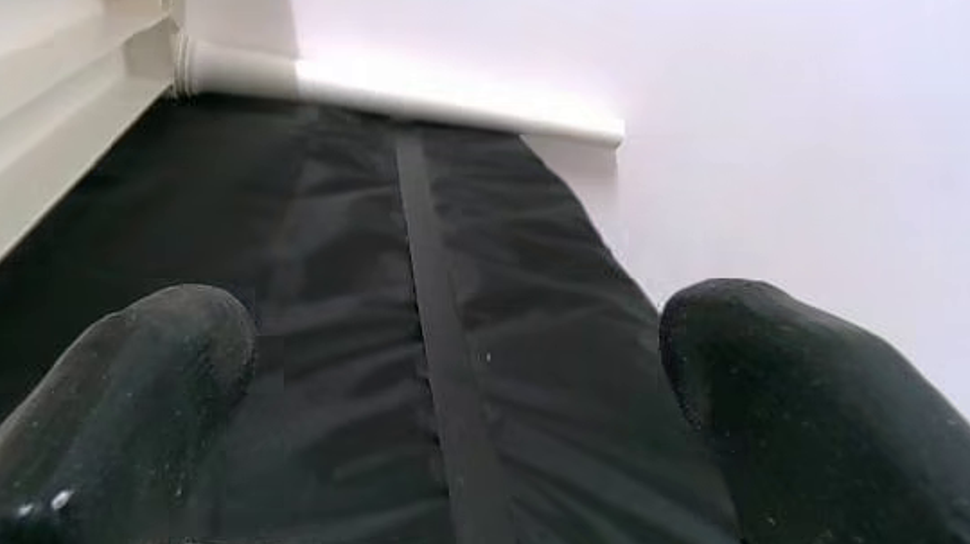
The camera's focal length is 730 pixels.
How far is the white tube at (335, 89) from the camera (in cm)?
54.1
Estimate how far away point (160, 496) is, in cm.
7.1
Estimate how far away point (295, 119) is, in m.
0.533
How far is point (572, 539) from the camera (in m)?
0.202
